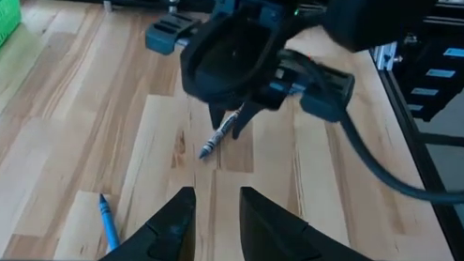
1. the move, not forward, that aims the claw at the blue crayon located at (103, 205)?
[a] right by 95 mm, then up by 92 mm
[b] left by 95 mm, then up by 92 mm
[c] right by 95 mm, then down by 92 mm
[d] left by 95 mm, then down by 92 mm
d
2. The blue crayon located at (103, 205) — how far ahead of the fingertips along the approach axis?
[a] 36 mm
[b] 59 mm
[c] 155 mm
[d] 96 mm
c
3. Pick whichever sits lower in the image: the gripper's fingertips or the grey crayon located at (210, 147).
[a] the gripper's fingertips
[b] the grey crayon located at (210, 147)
a
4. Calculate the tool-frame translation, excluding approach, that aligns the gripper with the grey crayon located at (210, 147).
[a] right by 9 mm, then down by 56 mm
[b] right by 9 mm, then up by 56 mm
a
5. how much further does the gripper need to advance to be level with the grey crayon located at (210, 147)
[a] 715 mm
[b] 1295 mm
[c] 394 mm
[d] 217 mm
d
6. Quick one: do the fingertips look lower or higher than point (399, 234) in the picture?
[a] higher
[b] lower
a
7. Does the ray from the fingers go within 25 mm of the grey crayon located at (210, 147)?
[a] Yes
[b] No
b
